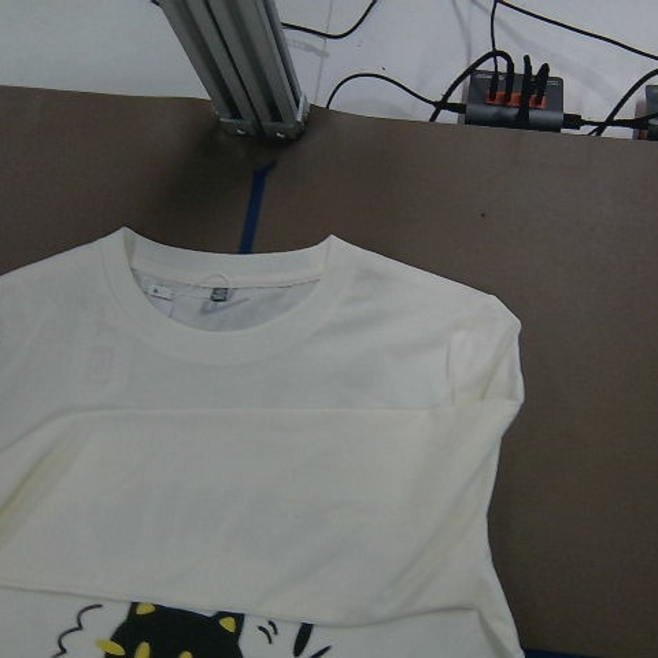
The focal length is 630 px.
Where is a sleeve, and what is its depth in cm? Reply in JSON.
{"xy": [484, 346], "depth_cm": 48.2}
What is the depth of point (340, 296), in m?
0.49
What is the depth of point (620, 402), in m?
0.47
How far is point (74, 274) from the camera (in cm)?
50.3
